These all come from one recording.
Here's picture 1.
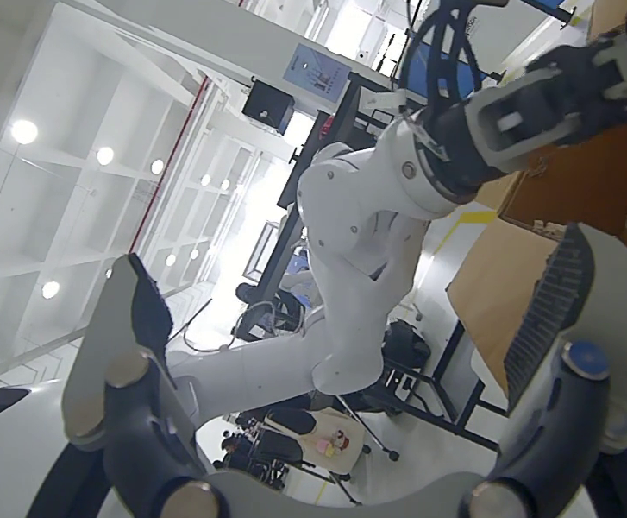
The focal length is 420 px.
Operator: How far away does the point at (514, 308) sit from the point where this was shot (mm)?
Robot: About 350 mm.
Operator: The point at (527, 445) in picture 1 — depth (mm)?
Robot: About 66 mm.
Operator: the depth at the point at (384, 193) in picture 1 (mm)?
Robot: About 295 mm.
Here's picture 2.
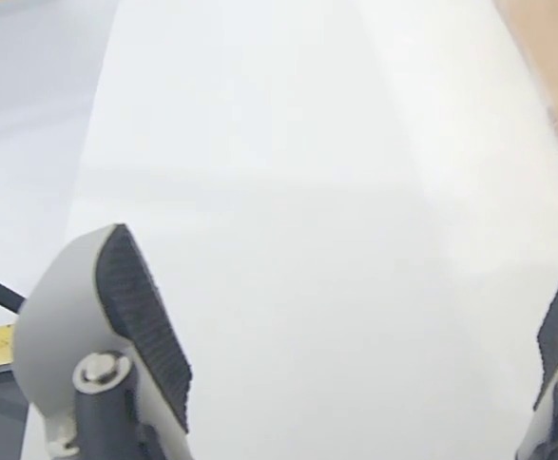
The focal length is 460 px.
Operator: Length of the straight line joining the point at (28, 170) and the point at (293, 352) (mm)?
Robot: About 1386 mm.
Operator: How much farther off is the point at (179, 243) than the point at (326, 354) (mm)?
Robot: About 54 mm.
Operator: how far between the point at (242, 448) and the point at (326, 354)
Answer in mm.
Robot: About 51 mm.
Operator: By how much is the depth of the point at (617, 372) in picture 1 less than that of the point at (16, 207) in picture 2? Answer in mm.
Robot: 1213 mm.
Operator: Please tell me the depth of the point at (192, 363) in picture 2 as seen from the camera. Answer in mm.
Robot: About 207 mm.
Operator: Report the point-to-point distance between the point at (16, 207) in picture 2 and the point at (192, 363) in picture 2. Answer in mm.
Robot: About 1272 mm.
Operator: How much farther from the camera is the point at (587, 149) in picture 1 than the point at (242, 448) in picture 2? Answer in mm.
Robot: 298 mm.
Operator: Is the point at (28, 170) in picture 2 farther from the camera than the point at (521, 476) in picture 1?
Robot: Yes.
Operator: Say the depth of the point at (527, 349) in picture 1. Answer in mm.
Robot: About 85 mm.
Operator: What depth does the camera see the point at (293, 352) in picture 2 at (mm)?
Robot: About 199 mm.
